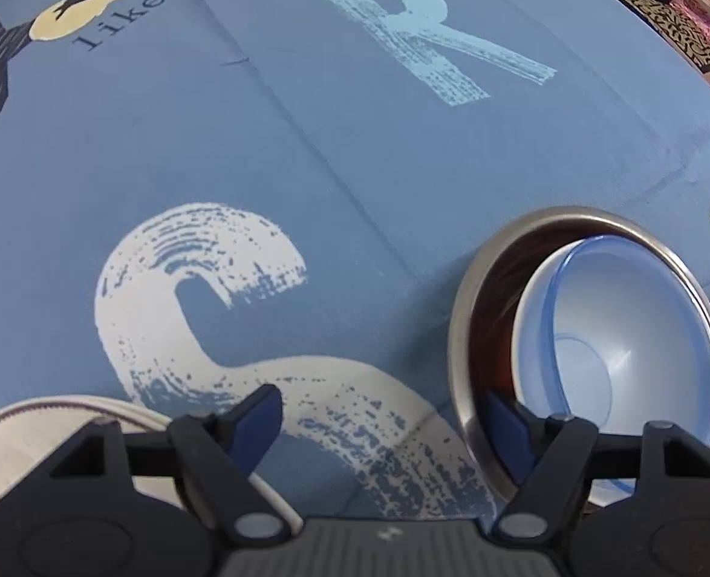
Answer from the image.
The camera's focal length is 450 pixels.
* **range to the point at x=592, y=43 (centimetres):** 33.5
* **distance from camera to the point at x=603, y=8 (centimetres):** 38.0
* **camera-to-point at x=42, y=155 distance (centimetres):** 22.6
* **shallower of the point at x=296, y=260 and the point at x=51, y=48:** point at x=296, y=260
* **camera depth of the point at x=293, y=170 (centimetres):** 23.4
* **estimated depth of the point at x=240, y=233 (centimetres):** 21.6
* **spatial distance the point at x=603, y=8 to the point at x=42, y=155 (centimetres):** 55.0
* **the point at x=240, y=233 → the point at x=592, y=43 length (centimetres):** 36.3
